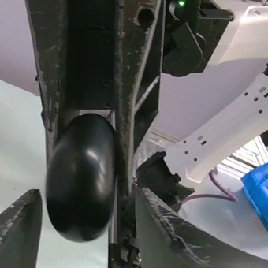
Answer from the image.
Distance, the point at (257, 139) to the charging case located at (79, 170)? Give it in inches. 46.1 inches
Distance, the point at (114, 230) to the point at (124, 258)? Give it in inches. 2.3 inches
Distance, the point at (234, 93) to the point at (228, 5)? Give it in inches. 21.1 inches
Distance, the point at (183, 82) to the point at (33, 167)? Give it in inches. 16.2 inches
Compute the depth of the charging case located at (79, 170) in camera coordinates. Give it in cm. 11.5 centimetres
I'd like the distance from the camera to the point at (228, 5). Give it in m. 0.331 metres
